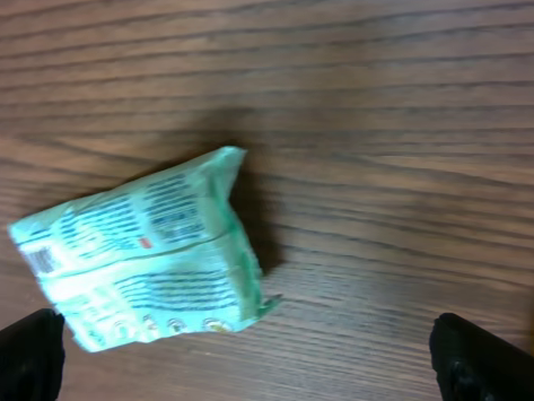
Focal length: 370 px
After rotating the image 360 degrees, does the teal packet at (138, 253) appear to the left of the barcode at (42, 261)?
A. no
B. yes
A
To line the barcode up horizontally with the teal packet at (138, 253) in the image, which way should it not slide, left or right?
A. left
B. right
A
